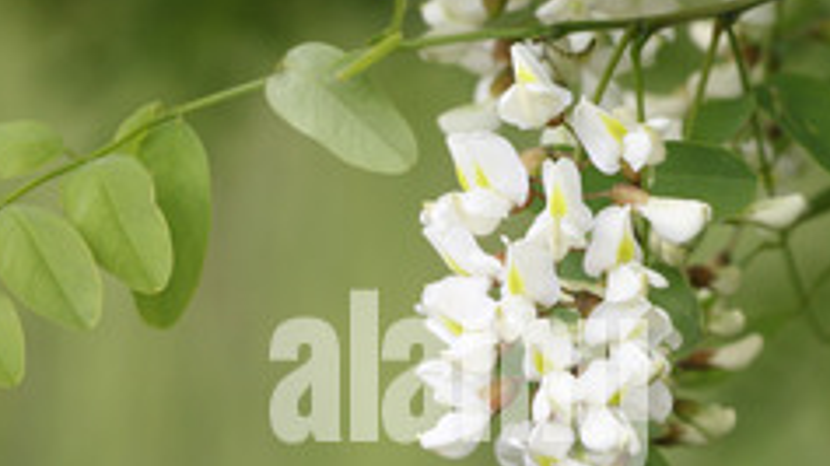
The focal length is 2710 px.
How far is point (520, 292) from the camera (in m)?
0.531
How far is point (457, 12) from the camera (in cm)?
62.6
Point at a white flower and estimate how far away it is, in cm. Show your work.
Location: (562, 208)
Opposite edges: (562, 159), (562, 257)
Size in pixels = 257 - 159 = 98 px
Actual size ≈ 1.9 cm
Depth = focal length × actual size / size in pixels = 2710 × 1.9 / 98 = 52.5 cm
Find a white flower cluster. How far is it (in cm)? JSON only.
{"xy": [555, 299], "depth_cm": 53.2}
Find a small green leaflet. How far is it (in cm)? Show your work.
Location: (180, 215)
Opposite edges: (173, 324), (180, 120)
Size in pixels = √((180 - 173)² + (324 - 120)²) = 204 px
Actual size ≈ 4.4 cm
Depth = focal length × actual size / size in pixels = 2710 × 4.4 / 204 = 58.5 cm
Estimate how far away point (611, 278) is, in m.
0.533
